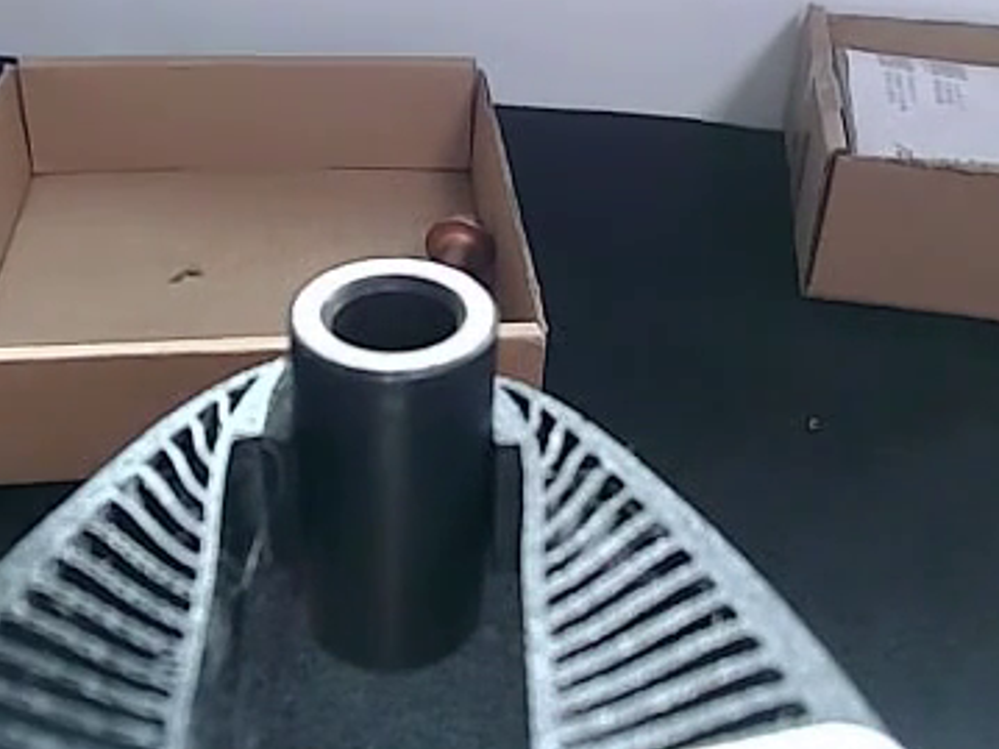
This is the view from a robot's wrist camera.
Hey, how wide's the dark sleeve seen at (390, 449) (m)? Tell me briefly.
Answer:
About 0.021m across.
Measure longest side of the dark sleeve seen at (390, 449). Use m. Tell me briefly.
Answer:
Around 0.042m long.
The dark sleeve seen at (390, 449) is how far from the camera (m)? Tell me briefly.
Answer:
Estimated at 0.119m.
